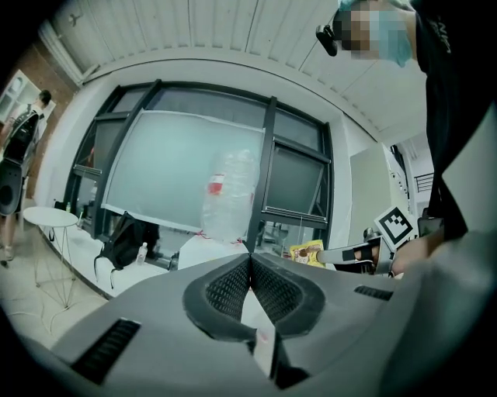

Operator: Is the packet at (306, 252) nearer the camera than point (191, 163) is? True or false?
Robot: true
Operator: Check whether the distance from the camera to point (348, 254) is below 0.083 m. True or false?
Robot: false
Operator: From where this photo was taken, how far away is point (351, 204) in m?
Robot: 1.100 m
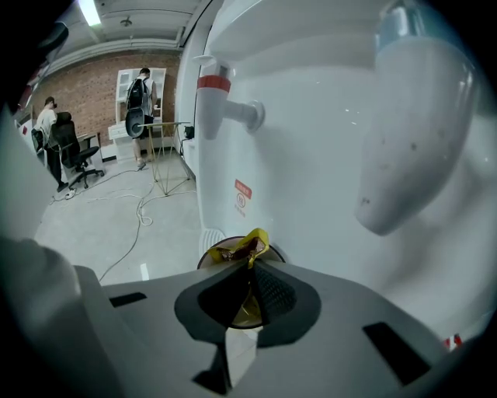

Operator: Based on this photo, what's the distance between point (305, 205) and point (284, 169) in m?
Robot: 0.032 m
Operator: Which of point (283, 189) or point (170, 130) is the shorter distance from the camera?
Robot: point (283, 189)
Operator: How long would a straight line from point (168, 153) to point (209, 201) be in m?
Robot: 2.916 m
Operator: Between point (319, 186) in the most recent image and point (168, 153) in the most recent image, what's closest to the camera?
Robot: point (319, 186) in the most recent image
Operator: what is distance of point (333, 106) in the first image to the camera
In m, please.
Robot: 1.324 m
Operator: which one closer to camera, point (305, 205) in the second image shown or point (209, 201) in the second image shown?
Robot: point (305, 205) in the second image shown
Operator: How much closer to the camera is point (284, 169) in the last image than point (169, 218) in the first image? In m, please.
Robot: 0.932 m
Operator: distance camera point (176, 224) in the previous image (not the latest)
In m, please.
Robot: 1.020 m
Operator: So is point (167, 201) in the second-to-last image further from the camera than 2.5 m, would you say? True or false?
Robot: false
